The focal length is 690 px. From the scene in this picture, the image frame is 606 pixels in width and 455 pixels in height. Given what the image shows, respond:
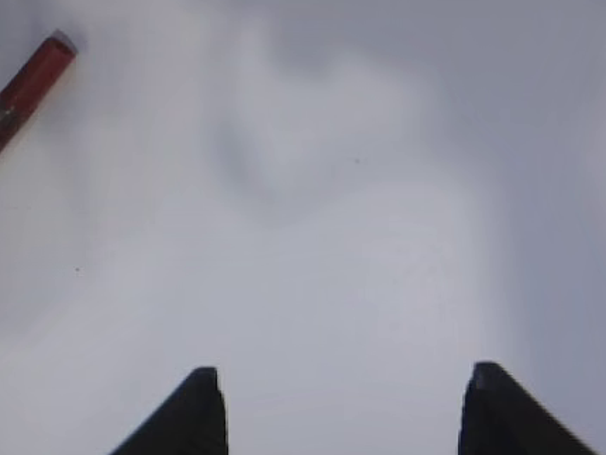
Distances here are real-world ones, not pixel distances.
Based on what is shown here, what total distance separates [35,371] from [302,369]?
0.126 meters

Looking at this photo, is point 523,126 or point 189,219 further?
point 189,219

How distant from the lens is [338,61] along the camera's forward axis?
0.903 ft

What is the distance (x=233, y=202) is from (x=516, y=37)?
0.432 ft

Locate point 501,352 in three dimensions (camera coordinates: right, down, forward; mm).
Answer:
(85, 54, 293)

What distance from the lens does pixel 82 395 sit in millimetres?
331

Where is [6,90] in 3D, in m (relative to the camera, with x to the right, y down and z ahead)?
(-0.120, -0.055, 0.292)

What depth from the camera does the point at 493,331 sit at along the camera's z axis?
291mm

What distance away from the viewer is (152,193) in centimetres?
30.2

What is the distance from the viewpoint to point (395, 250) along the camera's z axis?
0.950ft

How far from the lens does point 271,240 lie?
0.298m

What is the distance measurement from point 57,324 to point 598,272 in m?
0.239

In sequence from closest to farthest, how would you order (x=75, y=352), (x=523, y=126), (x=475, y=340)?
(x=523, y=126) → (x=475, y=340) → (x=75, y=352)

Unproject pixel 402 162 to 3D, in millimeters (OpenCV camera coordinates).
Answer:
(41, -26, 280)

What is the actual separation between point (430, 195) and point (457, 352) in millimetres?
71

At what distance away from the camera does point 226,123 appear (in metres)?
0.289

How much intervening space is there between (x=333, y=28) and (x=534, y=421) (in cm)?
20.9

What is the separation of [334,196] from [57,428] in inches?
6.95

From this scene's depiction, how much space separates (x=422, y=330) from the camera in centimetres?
29.6

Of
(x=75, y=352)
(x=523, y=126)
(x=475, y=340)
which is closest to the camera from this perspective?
(x=523, y=126)

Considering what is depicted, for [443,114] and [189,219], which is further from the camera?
[189,219]

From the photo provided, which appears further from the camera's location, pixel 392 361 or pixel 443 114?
pixel 392 361

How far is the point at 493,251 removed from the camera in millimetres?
283
